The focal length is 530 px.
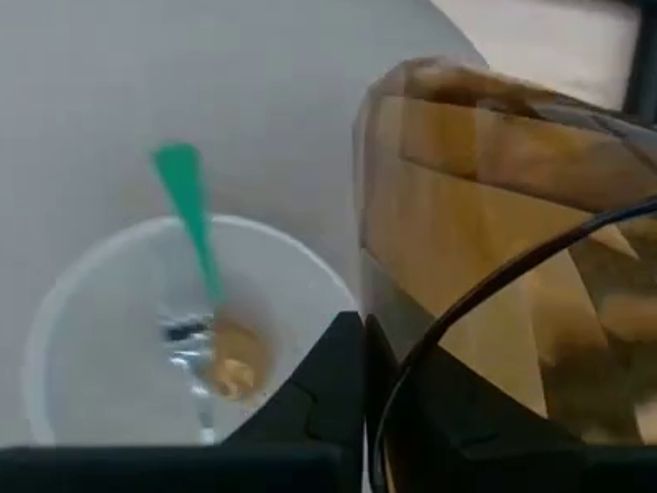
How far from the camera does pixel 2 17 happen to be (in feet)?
0.848

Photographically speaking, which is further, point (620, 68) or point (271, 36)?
point (620, 68)

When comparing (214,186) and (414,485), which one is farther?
(214,186)

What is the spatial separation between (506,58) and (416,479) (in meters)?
0.288

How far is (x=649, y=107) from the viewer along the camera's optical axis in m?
0.320

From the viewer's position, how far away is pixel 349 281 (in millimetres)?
315

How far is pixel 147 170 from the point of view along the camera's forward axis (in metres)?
0.283

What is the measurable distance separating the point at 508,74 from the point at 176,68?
187 millimetres

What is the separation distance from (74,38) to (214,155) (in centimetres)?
8.9

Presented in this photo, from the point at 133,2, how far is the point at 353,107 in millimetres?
125

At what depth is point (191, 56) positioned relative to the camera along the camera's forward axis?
0.910 ft

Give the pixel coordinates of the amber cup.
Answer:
(582, 308)

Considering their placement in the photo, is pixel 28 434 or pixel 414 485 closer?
pixel 414 485

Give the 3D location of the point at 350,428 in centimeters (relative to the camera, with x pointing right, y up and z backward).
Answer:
(0.3, -2.1, -6.3)

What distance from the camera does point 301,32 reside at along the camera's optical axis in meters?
0.285

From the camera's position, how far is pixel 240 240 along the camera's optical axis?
0.262 m

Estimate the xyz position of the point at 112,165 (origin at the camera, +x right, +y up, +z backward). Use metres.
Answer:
(-0.114, 0.043, -0.280)

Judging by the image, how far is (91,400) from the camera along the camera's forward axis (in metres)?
0.265
